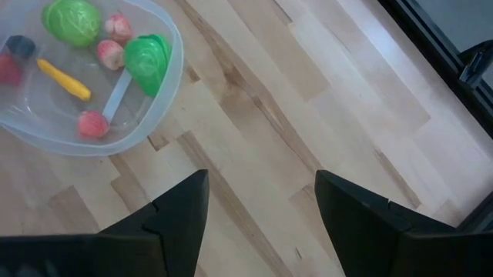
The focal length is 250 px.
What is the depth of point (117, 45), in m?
0.27
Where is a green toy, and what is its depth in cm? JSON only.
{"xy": [148, 50], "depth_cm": 25.0}
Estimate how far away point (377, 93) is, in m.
0.33
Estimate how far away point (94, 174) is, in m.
0.27
